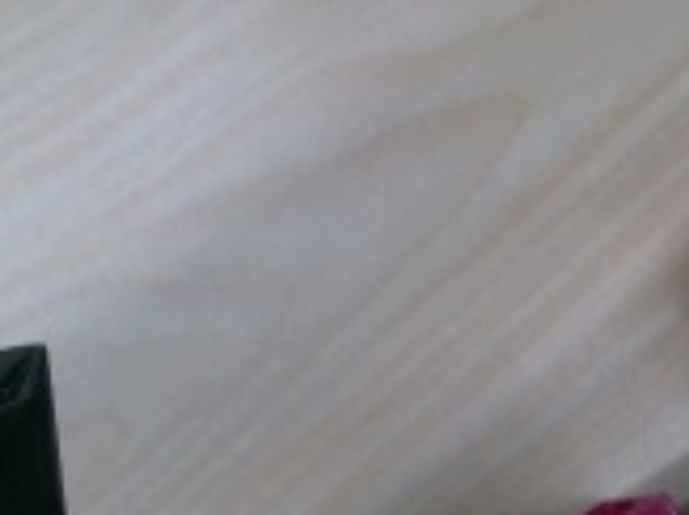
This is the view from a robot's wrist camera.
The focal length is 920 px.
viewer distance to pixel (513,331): 16.4 centimetres
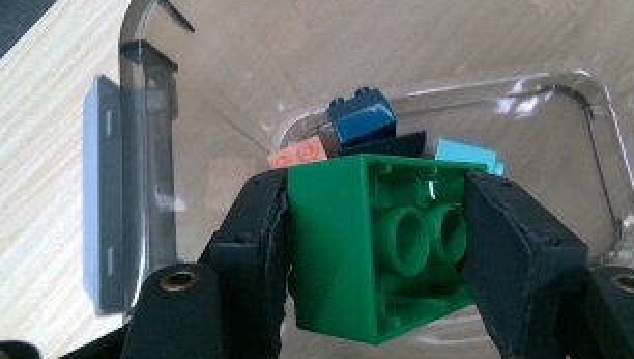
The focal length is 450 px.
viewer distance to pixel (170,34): 17.7 centimetres
